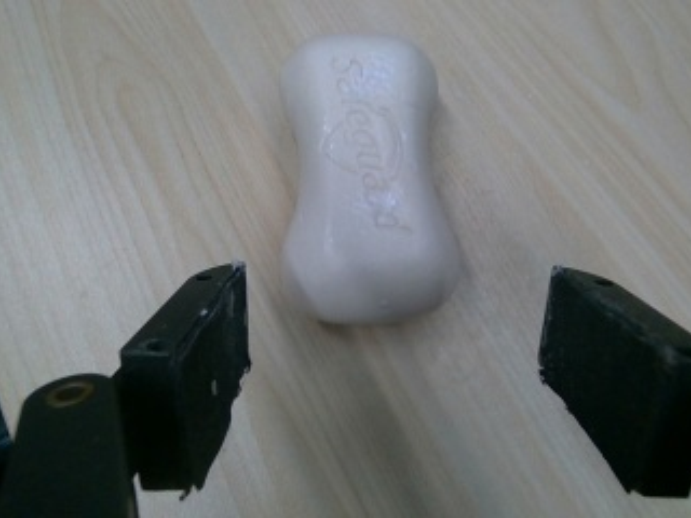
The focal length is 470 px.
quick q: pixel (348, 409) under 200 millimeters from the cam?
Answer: yes
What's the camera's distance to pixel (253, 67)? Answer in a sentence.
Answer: In camera coordinates, pixel (253, 67) has a depth of 173 millimeters.
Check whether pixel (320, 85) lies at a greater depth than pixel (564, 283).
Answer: yes
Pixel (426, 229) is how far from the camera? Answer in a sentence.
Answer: The z-distance from the camera to pixel (426, 229) is 127 millimeters.
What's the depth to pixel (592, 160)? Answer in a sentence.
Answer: The picture puts pixel (592, 160) at a depth of 171 millimeters.
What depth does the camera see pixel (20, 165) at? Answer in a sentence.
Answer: The z-distance from the camera to pixel (20, 165) is 159 millimeters.
